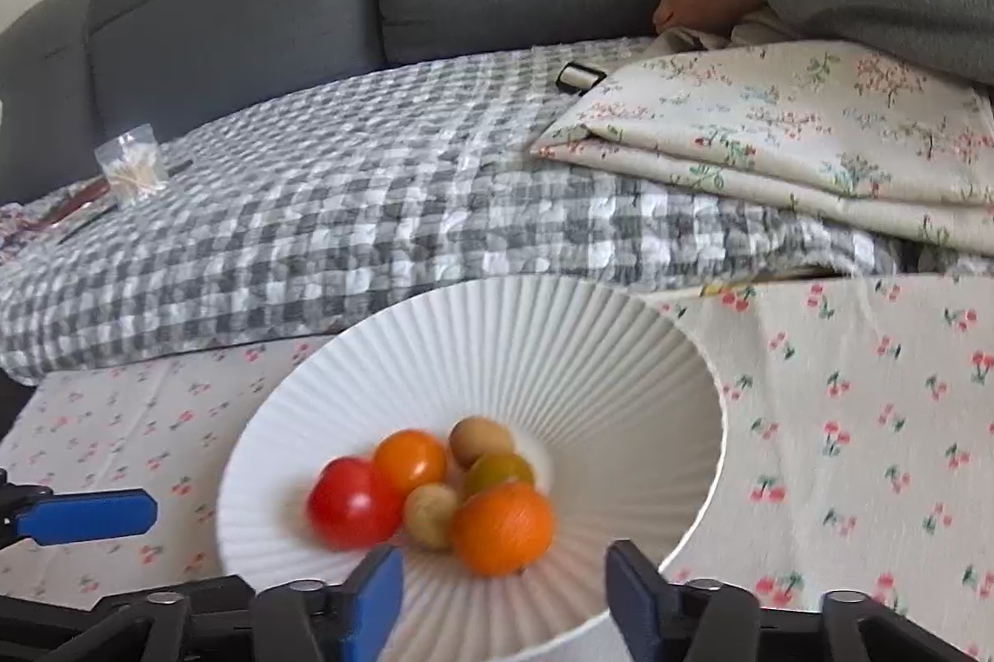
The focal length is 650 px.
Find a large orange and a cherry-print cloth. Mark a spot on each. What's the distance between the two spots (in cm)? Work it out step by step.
Large orange: pixel (502, 527), depth ≈ 21.9 cm
Cherry-print cloth: pixel (970, 453), depth ≈ 22.4 cm
Difference in the image plane ≈ 20.0 cm
Depth difference = 22.4 − 21.9 = 0.5 cm
Straight-line distance = √(difference in the image plane² + depth difference²) = √(20.0² + 0.5²) = 20.0 cm
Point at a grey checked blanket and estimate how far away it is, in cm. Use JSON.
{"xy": [323, 206], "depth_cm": 43.4}
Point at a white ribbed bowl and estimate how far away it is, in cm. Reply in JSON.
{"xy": [613, 406], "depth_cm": 27.9}
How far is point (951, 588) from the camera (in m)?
0.19
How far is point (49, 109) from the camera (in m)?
0.93
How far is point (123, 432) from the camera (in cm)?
40.2
